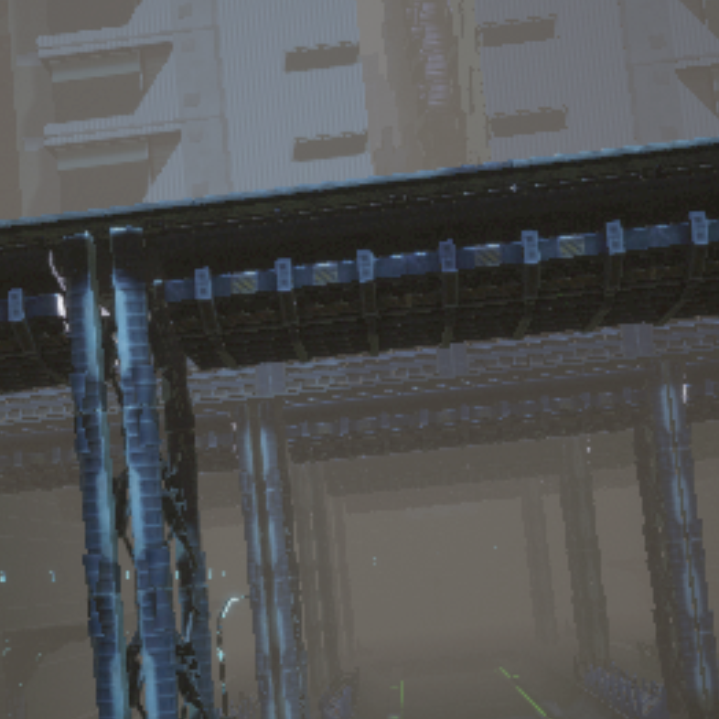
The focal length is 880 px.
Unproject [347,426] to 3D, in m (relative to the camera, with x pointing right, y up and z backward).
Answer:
(-0.42, -2.46, -29.25)

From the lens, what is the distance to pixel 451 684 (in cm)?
4931

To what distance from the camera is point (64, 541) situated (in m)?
44.5

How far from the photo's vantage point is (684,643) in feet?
88.8

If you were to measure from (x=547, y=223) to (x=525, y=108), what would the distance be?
1839 inches

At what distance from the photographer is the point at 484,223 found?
14.8 metres

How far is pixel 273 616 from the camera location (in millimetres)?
30406

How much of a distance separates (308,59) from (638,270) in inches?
1969

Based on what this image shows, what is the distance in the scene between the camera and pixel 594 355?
1143 inches

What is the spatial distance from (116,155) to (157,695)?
171ft

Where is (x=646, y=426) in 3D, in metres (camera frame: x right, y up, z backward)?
(10.21, -2.65, -31.41)

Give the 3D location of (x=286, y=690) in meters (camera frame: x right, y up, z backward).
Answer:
(-2.39, -10.95, -27.32)

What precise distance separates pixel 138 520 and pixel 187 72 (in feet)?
170

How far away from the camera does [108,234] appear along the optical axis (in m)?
15.5

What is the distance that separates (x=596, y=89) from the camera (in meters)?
59.2

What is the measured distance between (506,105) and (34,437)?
40247 millimetres

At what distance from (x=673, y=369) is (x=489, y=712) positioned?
63.2ft

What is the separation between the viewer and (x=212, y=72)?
60887 millimetres
